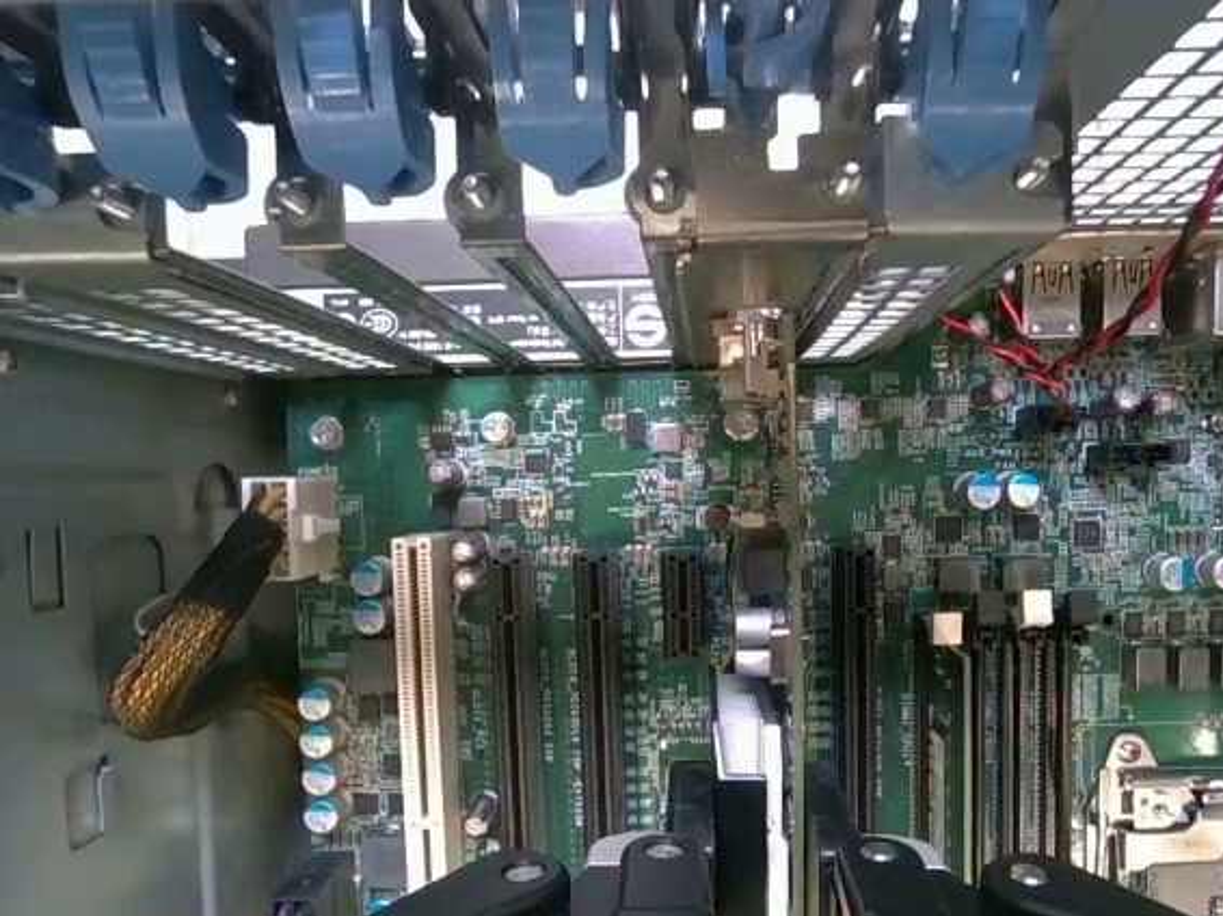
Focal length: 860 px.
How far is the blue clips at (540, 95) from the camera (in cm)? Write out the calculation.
Real size ≈ 1.1 cm
Endpoints: (496, 101), (614, 87)
Size in pixels = √((614 - 496)² + (101 - 87)²) = 119 px
Distance from the camera = focal length × real size / size in pixels = 860 × 1.1 / 119 = 7.9 cm
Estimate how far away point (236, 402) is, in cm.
19.4
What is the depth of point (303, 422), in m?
0.202
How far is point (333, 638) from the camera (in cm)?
20.5
